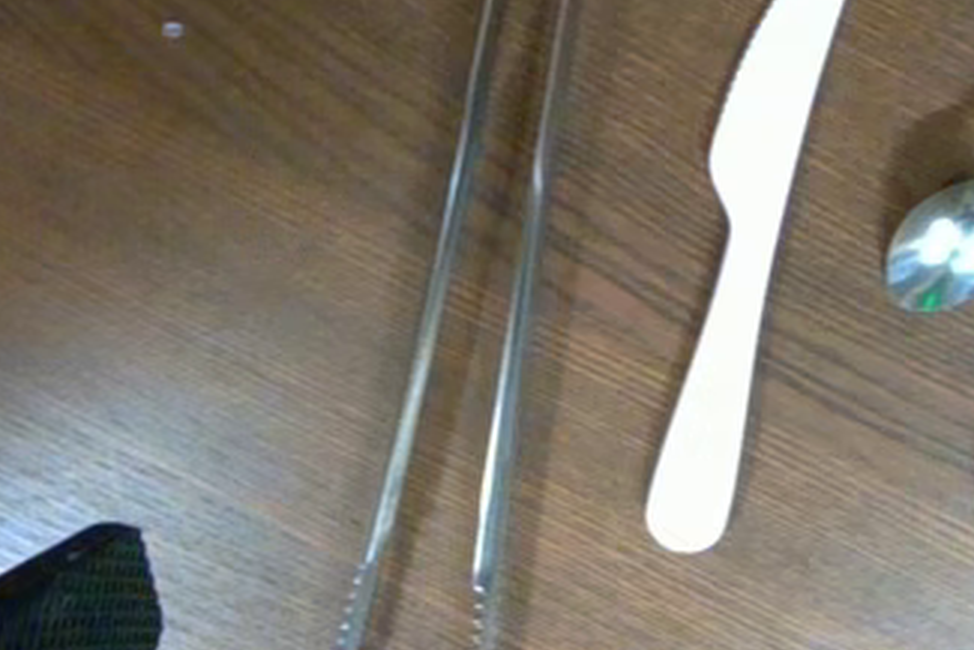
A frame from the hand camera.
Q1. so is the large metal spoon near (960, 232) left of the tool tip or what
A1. No.

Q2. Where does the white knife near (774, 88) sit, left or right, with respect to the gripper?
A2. It's right for the white knife near (774, 88).

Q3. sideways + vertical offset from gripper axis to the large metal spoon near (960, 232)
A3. Move the gripper 8.8 cm to the right and 3.9 cm down.

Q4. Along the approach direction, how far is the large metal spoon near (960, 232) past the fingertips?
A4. 15.4 cm in the pointing direction.

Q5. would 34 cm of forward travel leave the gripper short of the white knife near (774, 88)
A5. No.

